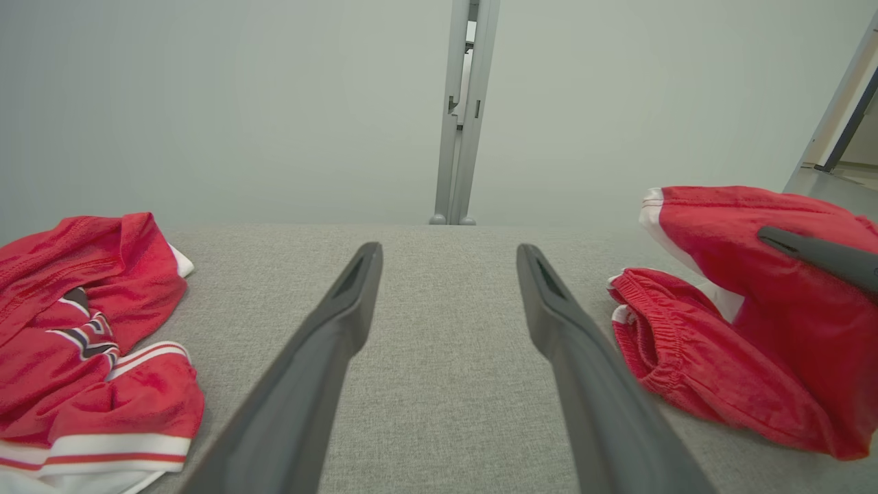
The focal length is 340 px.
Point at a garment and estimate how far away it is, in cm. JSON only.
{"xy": [719, 357], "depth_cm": 22.2}
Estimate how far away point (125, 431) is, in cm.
15.9
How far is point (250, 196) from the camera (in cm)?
69.8
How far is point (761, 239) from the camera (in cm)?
21.8
